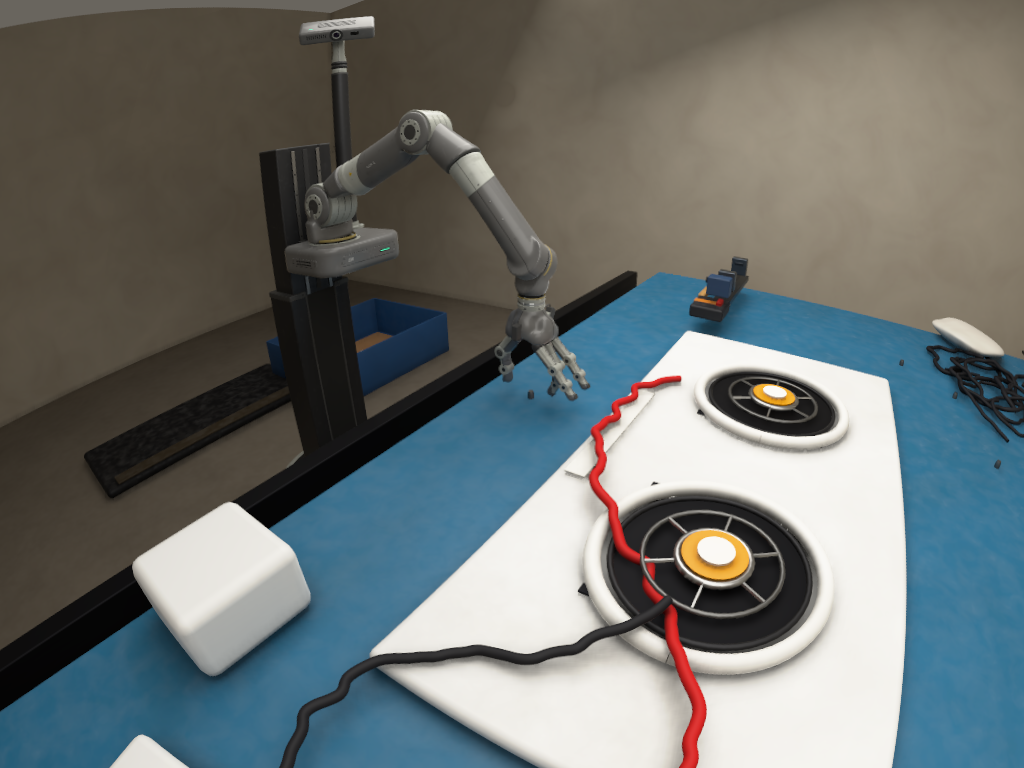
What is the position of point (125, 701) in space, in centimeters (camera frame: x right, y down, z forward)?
(-51.4, 42.2, 47.2)

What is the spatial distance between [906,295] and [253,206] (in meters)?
4.840

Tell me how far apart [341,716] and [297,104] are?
15.744 feet

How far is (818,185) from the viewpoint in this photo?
8.181 ft

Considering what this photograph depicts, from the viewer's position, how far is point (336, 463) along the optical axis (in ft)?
3.490

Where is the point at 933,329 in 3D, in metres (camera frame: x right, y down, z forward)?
(2.473, -0.320, 2.375)

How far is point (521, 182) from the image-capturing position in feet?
11.746

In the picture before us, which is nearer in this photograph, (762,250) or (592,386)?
(592,386)

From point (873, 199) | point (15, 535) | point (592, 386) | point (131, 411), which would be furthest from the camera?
point (131, 411)

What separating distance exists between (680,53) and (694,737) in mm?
3300

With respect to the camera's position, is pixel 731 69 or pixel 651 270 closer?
pixel 731 69

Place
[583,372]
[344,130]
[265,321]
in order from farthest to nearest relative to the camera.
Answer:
[265,321] > [344,130] > [583,372]

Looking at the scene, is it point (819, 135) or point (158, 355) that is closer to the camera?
point (819, 135)

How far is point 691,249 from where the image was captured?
310.1cm

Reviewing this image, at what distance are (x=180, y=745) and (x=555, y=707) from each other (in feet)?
1.513

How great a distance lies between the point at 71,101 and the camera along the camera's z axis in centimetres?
232.8

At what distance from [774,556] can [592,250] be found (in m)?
3.050

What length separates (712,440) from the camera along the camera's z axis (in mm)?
987

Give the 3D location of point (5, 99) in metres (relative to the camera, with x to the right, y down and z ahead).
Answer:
(-3.311, -1.860, 1.901)

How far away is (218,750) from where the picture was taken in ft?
1.460

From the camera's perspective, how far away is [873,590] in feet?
1.981

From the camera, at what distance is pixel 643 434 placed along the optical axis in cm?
101.5

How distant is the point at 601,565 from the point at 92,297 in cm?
397.5
